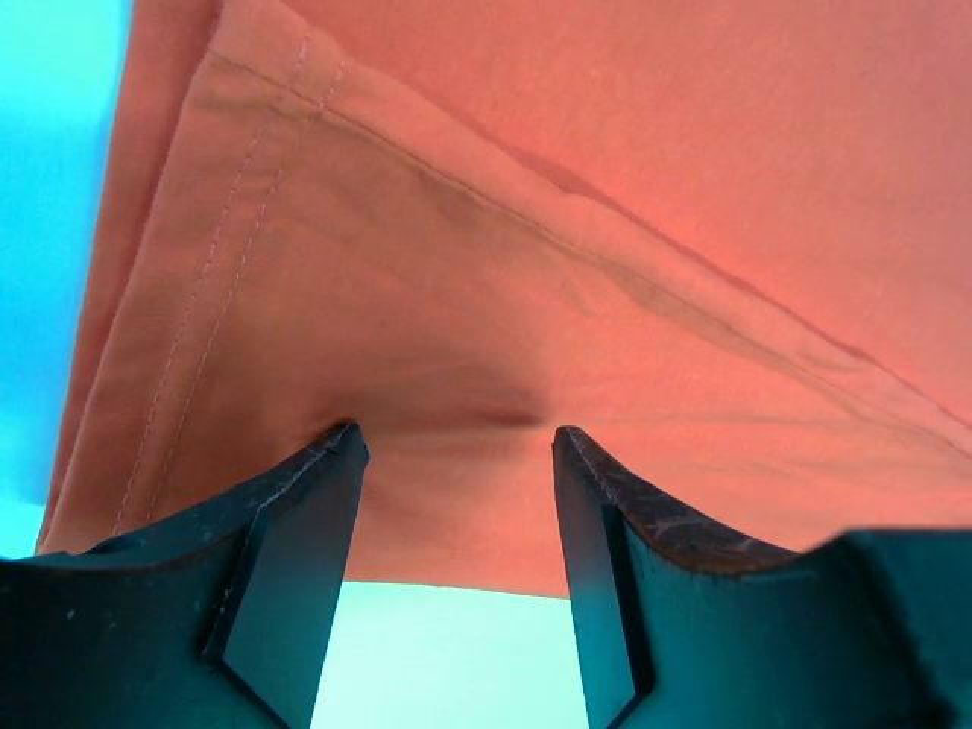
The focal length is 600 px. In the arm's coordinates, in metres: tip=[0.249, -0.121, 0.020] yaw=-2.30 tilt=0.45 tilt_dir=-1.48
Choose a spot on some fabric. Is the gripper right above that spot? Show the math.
Fabric: at (463, 228)
Going straight down, the gripper lands at: (444, 417)
Error right in the picture ~ 0.008 m
Error up in the picture ~ 0.050 m
Picture right, in the arm's axes = (cos(yaw), sin(yaw)) = (cos(-2.30), sin(-2.30)) = (-0.666, -0.746)
Picture up, in the arm's axes = (-sin(yaw), cos(yaw)) = (0.746, -0.666)
Move = error right * picture right + error up * picture up = 0.008 * (-0.666, -0.746) + 0.050 * (0.746, -0.666) = (0.032, -0.039) m
Goal = tip + move = (0.249, -0.121) + (0.032, -0.039) = (0.281, -0.160) m
Length of the move = sqrt(0.032**2 + (-0.039)**2) = 0.050 m
Lined up (within 0.02 m)? 0.050 >= 0.02, so no
